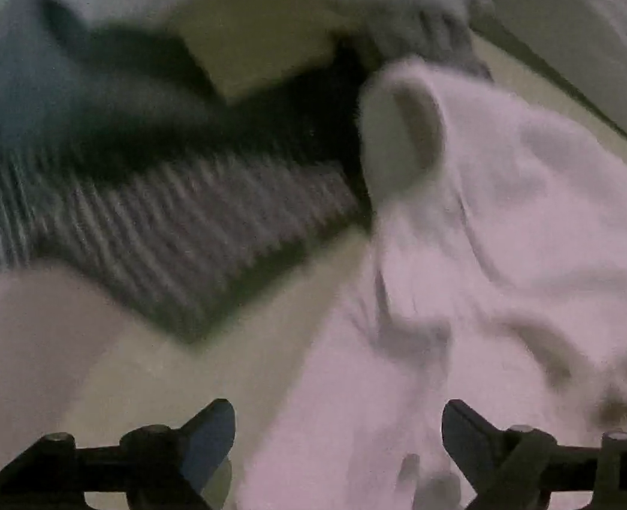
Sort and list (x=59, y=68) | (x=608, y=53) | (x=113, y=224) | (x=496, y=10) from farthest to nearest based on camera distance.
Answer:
(x=496, y=10), (x=608, y=53), (x=113, y=224), (x=59, y=68)

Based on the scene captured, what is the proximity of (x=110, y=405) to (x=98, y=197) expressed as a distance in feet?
0.38

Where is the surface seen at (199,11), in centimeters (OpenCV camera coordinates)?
(-5.3, -11.2, 17.7)

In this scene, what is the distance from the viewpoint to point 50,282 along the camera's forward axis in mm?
216

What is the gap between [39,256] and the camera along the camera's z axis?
0.22m

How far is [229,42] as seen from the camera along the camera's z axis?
0.20m

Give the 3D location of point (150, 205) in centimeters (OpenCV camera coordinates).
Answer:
(-8.7, -2.8, 22.7)

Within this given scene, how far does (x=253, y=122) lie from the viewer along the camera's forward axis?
246 mm

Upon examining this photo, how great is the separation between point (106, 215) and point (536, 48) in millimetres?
478

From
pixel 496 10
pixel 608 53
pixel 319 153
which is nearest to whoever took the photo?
pixel 319 153

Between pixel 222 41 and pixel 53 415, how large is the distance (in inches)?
7.97

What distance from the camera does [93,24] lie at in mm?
172

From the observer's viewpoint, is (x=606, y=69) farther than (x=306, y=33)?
Yes

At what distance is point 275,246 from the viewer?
0.23 meters

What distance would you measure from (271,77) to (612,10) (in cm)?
38.4

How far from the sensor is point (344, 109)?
0.27 m

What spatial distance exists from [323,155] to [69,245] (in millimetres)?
162

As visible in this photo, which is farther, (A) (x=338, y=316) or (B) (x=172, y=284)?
(A) (x=338, y=316)

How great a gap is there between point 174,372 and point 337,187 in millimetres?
152

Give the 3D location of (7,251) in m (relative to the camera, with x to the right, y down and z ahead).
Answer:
(-0.182, -0.006, 0.219)

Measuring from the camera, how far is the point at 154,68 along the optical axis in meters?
0.20

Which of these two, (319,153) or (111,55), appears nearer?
(111,55)

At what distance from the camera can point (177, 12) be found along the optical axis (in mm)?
173
